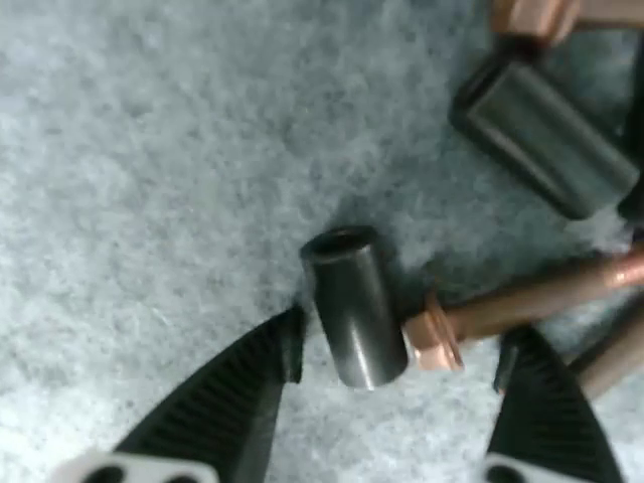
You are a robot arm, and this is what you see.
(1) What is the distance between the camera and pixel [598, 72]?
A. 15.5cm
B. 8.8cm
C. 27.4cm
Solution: B.
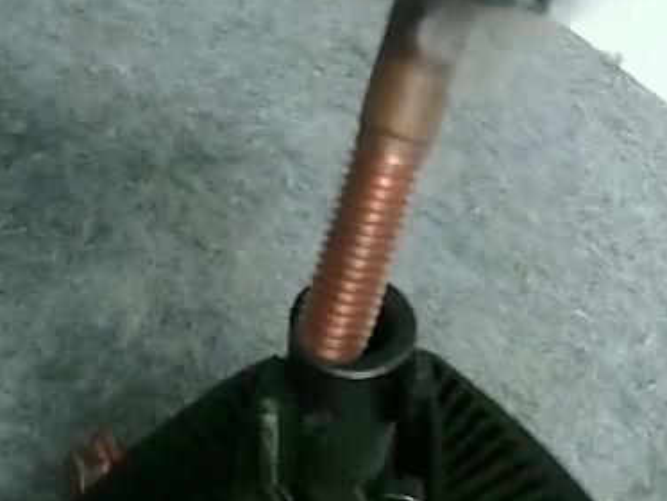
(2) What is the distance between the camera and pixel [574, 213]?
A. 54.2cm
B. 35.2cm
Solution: B.
